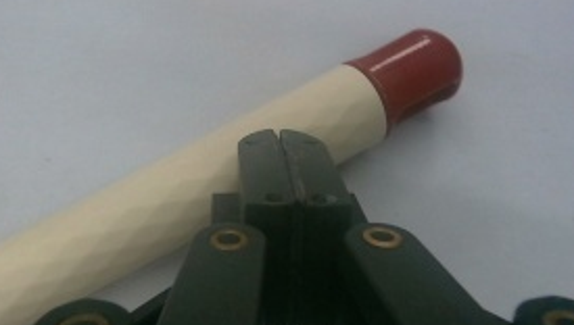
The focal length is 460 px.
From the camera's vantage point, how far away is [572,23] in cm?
16.2

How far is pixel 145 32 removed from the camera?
0.476 ft

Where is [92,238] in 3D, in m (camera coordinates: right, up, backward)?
(-0.042, -0.016, -0.093)

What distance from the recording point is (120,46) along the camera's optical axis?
0.465 feet

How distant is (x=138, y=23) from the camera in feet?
0.480

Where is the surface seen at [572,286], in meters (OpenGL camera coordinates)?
(0.072, -0.032, -0.121)

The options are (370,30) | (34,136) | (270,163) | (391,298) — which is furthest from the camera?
(370,30)

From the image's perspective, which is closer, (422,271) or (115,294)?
(422,271)

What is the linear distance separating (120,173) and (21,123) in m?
0.035

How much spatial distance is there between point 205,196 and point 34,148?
6.1 cm

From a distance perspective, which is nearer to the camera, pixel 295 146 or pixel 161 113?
pixel 295 146

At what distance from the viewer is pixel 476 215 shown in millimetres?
127

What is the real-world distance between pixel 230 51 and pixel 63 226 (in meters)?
0.076

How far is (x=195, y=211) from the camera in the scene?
0.324 feet

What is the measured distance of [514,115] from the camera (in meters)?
0.143

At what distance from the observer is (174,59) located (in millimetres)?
141

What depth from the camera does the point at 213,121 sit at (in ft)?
0.436

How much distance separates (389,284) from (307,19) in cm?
11.1

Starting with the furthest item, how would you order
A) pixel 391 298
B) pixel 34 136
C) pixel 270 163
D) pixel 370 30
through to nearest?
pixel 370 30 > pixel 34 136 > pixel 270 163 > pixel 391 298

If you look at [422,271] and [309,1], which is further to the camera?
[309,1]

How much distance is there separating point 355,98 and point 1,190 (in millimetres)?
99

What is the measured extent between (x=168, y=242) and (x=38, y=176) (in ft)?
0.162

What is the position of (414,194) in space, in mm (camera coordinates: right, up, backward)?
(35, -9, -128)
